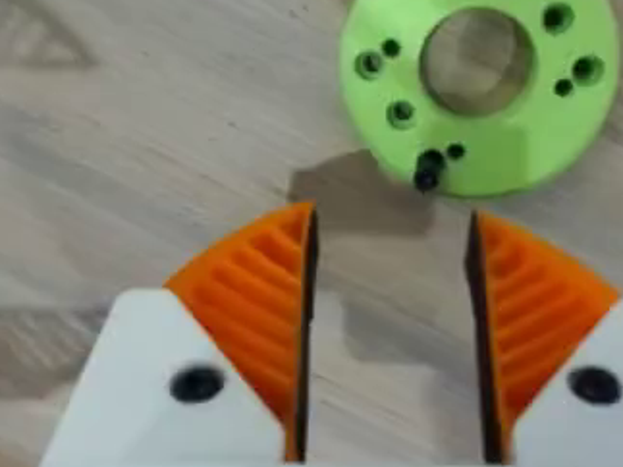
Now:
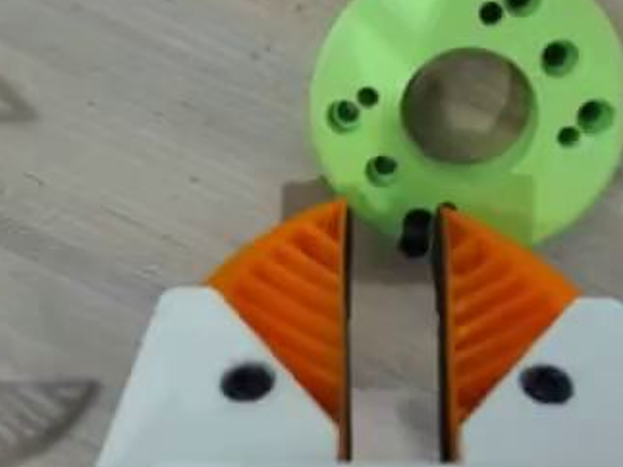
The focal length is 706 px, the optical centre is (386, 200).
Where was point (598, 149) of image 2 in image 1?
[589, 100]
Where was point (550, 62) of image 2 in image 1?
[550, 22]
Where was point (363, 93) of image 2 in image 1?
[387, 45]
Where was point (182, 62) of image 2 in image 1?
[228, 18]
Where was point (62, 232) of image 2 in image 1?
[112, 170]
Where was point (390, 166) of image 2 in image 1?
[408, 112]
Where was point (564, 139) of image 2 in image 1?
[559, 90]
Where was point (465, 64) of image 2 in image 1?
[477, 18]
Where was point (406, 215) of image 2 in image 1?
[420, 154]
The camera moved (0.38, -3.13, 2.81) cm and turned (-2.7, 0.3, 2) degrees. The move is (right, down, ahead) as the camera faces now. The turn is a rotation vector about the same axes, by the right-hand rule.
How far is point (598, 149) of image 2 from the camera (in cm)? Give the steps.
Same point in image 1: (589, 100)
Lens distortion: small
Corrected for the turn = (589, 100) rotated by (2.7, -0.3, -2) degrees = (582, 59)
Parallax in y = 59 - 149 = -90 px
Pixels from centre = 59 - 200 = -141 px
Depth = (focal length × move down - pixels from centre × move ahead) / parallax = (706 × (-3.13) - (-141) × 2.81) / (-90) = (-2209.78 - (-396.21)) / (-90) = -1813.57 / (-90) = 20.2 cm
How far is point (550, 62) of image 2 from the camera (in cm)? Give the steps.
Same point in image 1: (550, 22)
Lens distortion: small
Corrected for the turn = (550, 22) rotated by (2.7, -0.3, -2) degrees = (541, -19)
Parallax in y = -19 - 62 = -81 px
Pixels from centre = -19 - 200 = -219 px
Depth = (focal length × move down - pixels from centre × move ahead) / parallax = (706 × (-3.13) - (-219) × 2.81) / (-81) = (-2209.78 - (-615.39)) / (-81) = -1594.39 / (-81) = 19.7 cm
